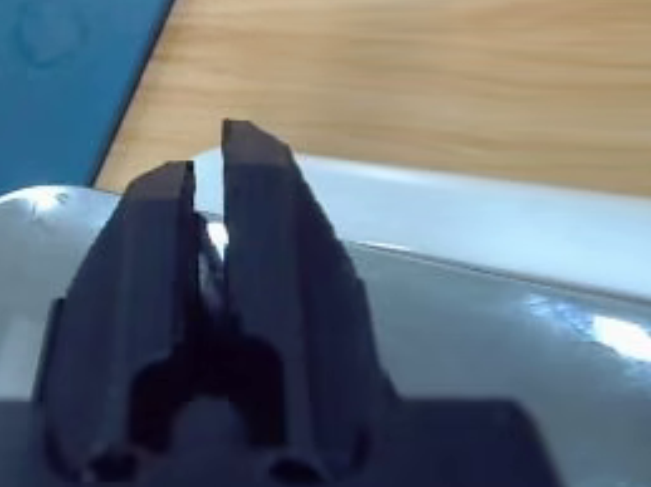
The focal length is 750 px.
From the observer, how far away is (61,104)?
1.310ft

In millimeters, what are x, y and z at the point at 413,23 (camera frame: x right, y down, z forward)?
(40, -102, 353)

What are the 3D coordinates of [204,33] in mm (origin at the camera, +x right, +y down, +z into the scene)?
(-63, -110, 385)

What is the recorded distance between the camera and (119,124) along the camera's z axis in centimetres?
38.6

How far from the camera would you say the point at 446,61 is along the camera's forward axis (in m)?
0.345

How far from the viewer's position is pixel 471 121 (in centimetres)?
33.6

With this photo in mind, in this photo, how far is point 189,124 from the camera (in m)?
0.376

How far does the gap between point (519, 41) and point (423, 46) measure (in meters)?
0.040

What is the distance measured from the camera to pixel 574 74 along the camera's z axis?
32.8 cm

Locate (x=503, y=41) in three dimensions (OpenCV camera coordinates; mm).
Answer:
(76, -88, 339)

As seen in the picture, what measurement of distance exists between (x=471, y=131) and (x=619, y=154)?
57 mm

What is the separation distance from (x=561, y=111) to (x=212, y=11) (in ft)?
0.589

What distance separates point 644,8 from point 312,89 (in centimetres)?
14.1

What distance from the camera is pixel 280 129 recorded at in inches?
14.16

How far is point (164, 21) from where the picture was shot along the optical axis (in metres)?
0.393

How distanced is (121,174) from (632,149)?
23.3 cm

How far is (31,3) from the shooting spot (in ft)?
1.386
